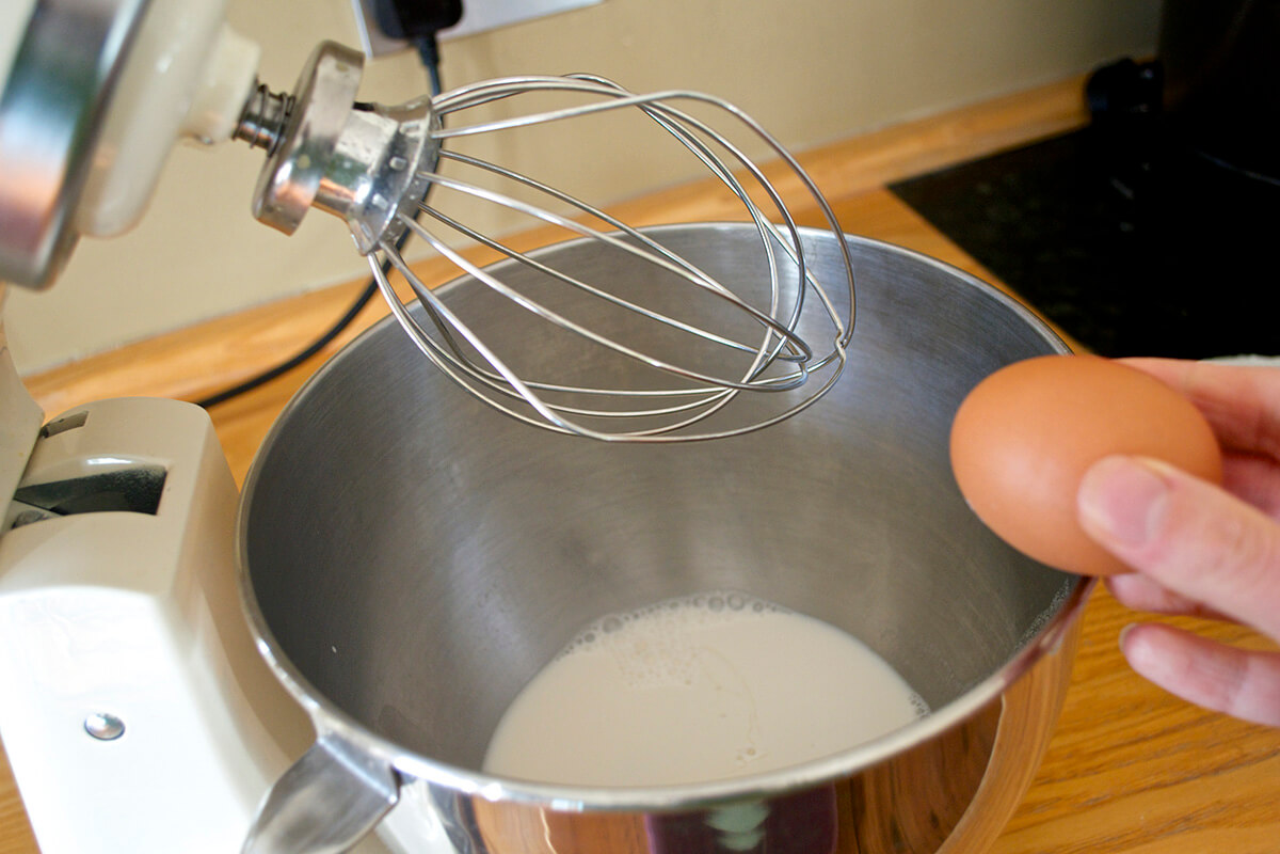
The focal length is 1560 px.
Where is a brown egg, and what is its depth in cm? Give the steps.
Pixel: (1061, 443)
Endpoints: (956, 481), (1195, 408)
Size in the image = √((1195 - 956)² + (481 - 408)²) = 250 px
Physical size ≈ 5.5 cm
Distance from the camera = focal length × physical size / size in the image = 1560 × 5.5 / 250 = 34.3 cm
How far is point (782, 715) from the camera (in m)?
0.44
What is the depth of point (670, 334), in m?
0.47
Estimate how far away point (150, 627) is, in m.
0.34
